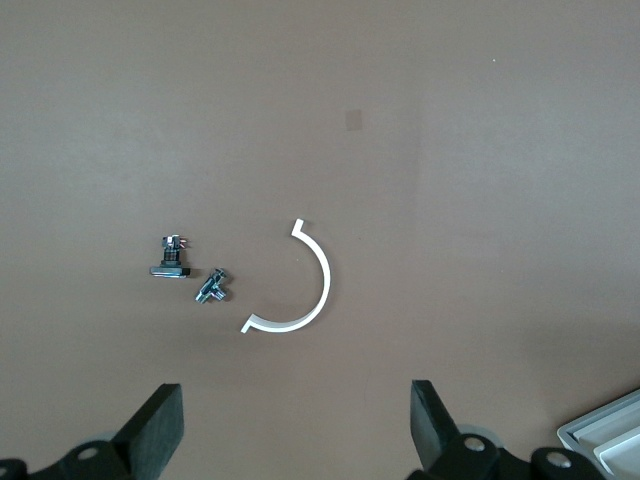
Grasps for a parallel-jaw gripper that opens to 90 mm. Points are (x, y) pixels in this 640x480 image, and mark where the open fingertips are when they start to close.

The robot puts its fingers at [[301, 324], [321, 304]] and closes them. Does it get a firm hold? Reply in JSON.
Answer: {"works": false, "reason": "too_narrow"}

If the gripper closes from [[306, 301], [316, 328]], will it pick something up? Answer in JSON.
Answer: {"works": true}

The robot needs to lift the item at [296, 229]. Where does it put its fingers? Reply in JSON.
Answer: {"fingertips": [[311, 299], [329, 308]]}

